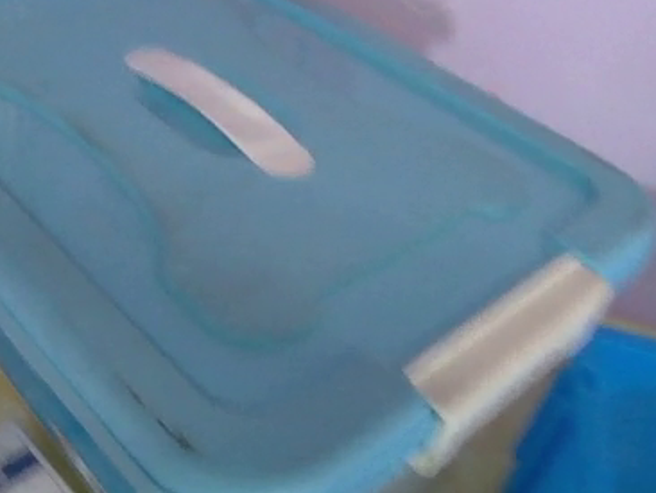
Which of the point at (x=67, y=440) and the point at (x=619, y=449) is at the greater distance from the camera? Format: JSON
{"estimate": "point at (x=619, y=449)"}
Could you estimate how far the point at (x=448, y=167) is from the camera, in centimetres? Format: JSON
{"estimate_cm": 29.2}
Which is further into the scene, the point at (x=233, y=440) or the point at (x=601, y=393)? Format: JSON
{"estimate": "point at (x=601, y=393)"}
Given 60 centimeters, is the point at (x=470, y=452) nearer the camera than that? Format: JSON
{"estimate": true}
